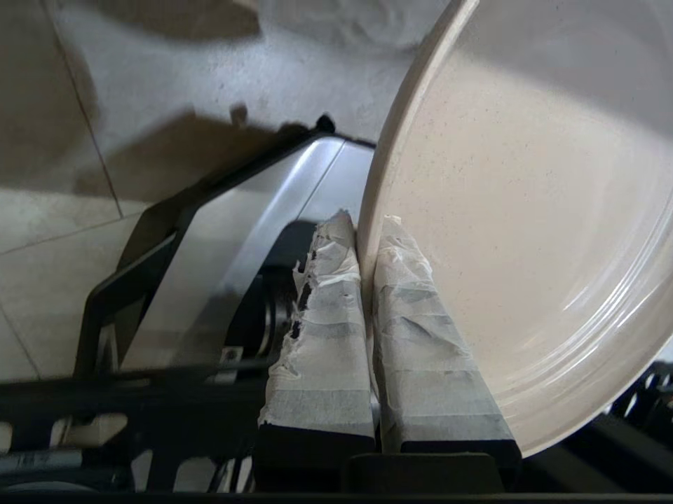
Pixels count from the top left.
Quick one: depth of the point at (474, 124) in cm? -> Somewhere near 15.0 centimetres.
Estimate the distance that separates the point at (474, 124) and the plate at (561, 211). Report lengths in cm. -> Roughly 6.0 centimetres in a straight line.
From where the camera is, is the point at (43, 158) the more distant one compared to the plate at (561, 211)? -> yep
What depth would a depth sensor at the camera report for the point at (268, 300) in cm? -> I'd estimate 50.5 centimetres.
